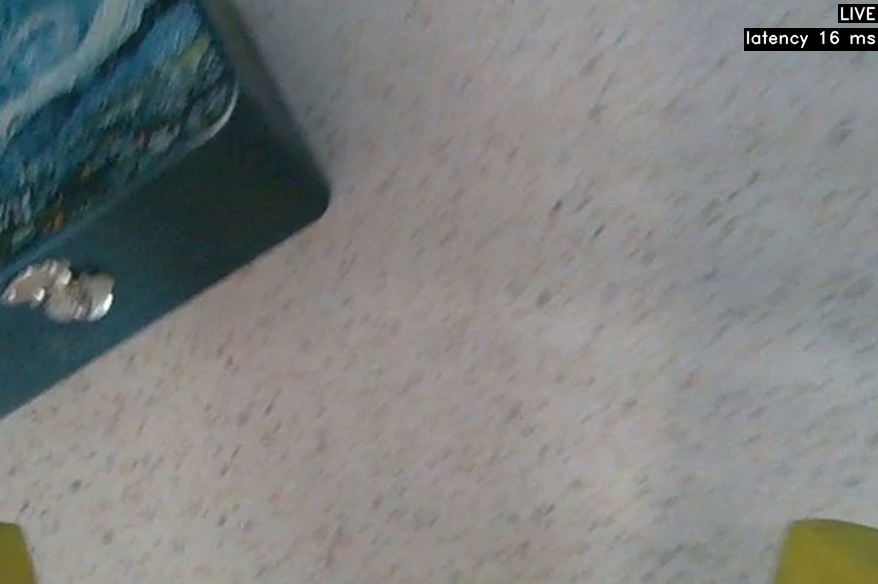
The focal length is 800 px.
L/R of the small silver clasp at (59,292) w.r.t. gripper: left
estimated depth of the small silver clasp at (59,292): 25.1 cm
